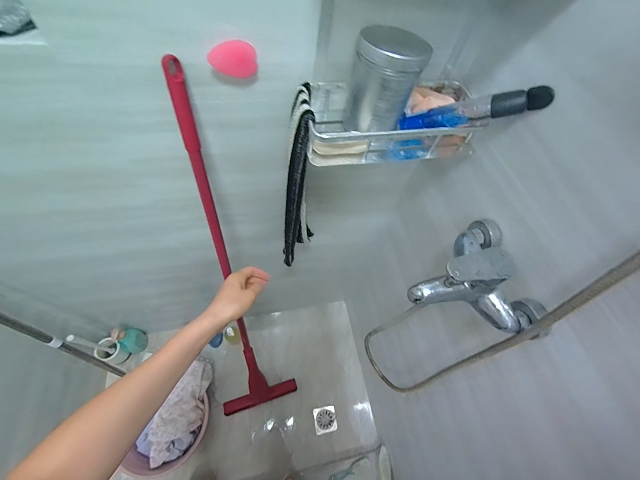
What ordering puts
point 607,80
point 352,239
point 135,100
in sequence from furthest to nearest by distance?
point 352,239
point 135,100
point 607,80

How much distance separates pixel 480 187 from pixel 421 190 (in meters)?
0.184

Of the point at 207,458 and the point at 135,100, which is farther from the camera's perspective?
the point at 207,458

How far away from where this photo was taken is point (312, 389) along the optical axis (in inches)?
53.77

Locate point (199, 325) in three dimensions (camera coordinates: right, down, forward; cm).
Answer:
(-17.0, 12.2, 40.8)

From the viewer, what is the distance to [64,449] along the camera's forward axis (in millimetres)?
279

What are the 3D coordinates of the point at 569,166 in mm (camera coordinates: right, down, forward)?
(329, -97, 379)

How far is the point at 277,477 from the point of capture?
118.1cm

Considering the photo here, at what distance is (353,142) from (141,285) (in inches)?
41.22

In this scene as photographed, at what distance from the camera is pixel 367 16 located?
1.362 feet

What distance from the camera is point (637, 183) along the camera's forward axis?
1.022 feet

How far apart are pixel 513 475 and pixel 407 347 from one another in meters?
0.392

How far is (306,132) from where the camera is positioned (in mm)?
452

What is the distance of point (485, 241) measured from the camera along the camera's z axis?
0.490 m

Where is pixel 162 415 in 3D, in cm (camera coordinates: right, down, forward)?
(-63.3, 70.2, 115.4)

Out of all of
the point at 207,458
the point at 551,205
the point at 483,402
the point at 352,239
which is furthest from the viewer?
the point at 207,458

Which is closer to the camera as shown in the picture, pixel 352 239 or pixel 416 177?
pixel 416 177

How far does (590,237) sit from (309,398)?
1.299m

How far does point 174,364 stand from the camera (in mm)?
376

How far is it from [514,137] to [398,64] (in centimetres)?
21.8

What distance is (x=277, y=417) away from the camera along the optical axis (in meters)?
1.287

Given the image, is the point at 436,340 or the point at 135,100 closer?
the point at 135,100

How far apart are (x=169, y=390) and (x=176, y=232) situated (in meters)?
0.507
